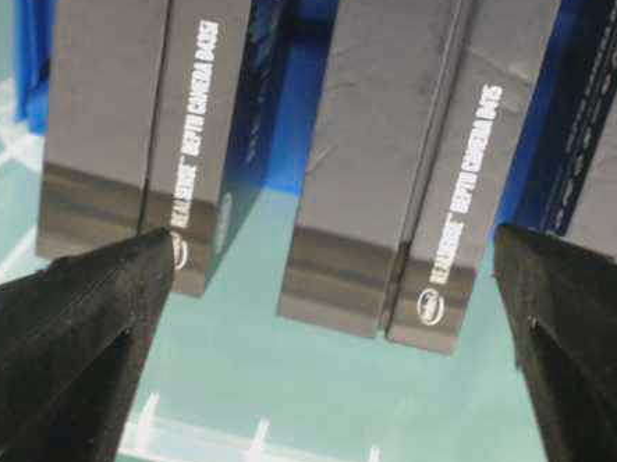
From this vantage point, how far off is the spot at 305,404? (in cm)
26.1 centimeters
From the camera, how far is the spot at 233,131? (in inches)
10.1 inches
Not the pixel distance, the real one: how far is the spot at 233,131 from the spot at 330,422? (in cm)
8.7 centimeters
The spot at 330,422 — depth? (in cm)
25.6 centimeters
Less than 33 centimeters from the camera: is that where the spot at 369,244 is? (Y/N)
Y
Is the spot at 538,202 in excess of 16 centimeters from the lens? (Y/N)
Y
